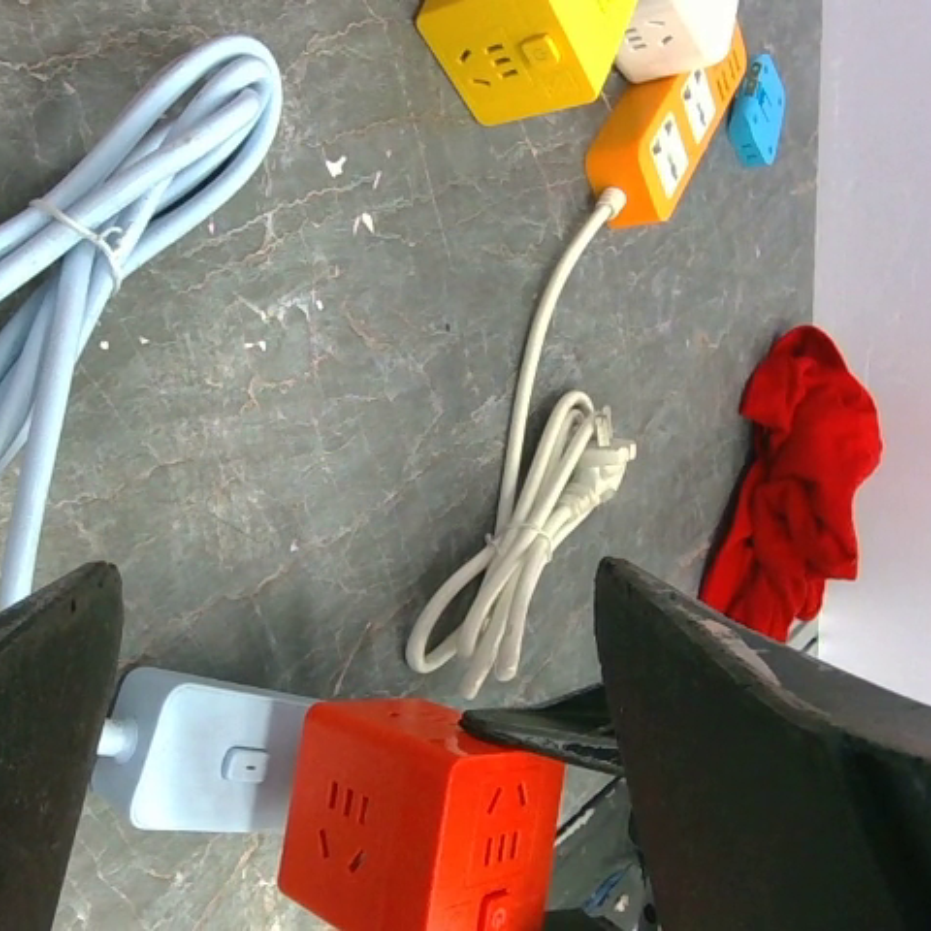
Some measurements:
> In the camera view, which side of the white plug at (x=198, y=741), left or right, faces toward the gripper?
Right
> If a robot mixed up left and right and fetched what it thought was the left one of the white plug and the red plastic cube socket in this image, which would it bring, the red plastic cube socket or the white plug?
The red plastic cube socket
